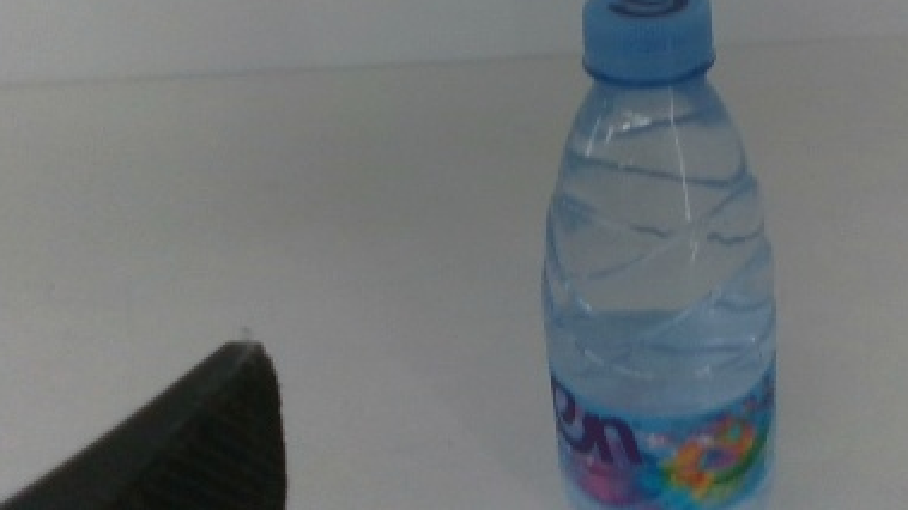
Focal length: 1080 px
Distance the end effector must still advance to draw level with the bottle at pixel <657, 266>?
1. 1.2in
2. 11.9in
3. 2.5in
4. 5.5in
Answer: 4. 5.5in
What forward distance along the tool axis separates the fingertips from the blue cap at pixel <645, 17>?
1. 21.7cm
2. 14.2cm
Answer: 2. 14.2cm
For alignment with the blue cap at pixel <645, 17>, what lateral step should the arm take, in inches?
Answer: Right by 0.5in.
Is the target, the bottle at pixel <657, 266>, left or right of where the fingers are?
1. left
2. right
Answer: 2. right
